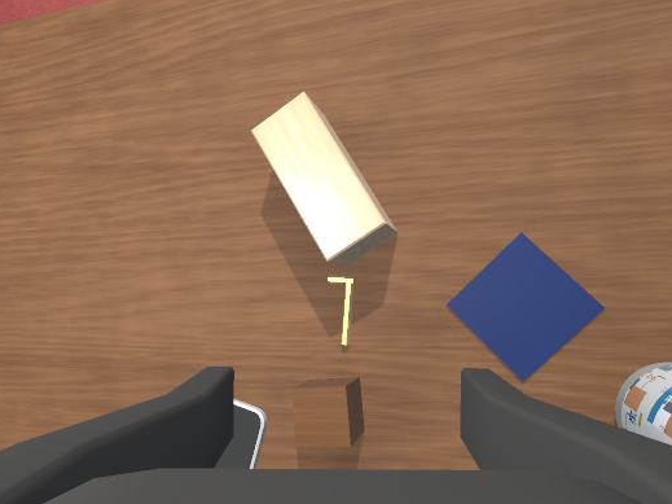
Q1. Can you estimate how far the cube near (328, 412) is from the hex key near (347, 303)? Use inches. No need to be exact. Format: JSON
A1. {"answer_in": 3}

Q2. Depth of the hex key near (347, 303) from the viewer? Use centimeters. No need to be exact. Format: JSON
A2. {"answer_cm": 37}

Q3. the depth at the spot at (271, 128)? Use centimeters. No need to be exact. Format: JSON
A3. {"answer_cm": 36}

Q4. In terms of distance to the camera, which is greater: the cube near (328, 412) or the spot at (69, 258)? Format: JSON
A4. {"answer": "spot at (69, 258)"}

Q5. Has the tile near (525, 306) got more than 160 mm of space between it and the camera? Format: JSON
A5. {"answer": true}

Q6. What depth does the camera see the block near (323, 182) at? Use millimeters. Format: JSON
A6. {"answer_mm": 340}

